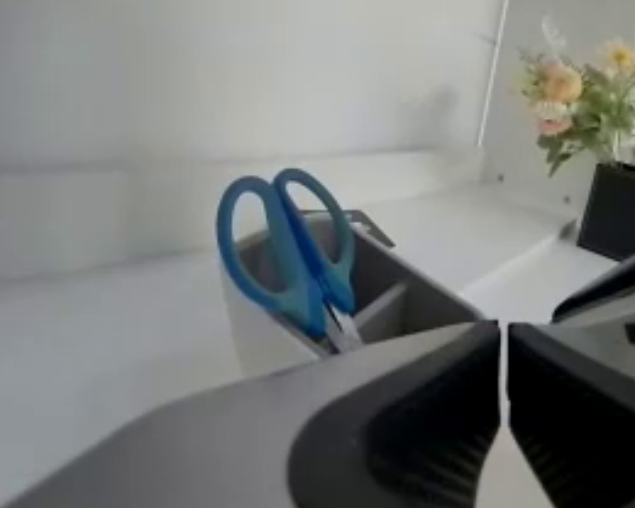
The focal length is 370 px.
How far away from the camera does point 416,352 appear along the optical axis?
95 mm

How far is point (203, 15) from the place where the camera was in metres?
0.316

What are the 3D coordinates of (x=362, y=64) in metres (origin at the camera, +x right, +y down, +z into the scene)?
(0.041, -0.226, 0.421)

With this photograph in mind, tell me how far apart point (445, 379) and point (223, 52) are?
356 mm

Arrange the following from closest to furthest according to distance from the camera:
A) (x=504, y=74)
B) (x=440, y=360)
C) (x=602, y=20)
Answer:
(x=440, y=360) → (x=602, y=20) → (x=504, y=74)

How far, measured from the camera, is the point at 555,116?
278 mm

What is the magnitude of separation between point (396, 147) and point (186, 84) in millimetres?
286

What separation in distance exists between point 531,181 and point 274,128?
1.369 feet

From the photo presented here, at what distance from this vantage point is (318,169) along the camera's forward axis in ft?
1.416

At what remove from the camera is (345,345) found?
18.6 centimetres

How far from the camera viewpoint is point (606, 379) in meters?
0.063

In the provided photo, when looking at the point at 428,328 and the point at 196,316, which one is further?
the point at 196,316

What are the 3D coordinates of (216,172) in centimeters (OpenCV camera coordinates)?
(-9.9, -7.3, 37.6)

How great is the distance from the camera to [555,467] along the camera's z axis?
8.5cm

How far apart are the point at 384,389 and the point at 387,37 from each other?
17.84 inches

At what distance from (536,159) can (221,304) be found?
49.8 centimetres

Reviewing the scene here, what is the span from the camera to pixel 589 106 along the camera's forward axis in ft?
0.920

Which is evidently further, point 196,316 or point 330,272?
point 196,316

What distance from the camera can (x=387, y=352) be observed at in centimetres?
9.8

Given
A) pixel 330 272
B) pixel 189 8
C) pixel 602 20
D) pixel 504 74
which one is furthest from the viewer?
pixel 504 74

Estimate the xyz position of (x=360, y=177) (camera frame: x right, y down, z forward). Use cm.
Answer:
(4.9, -9.4, 46.6)

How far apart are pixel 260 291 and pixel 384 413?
0.105m
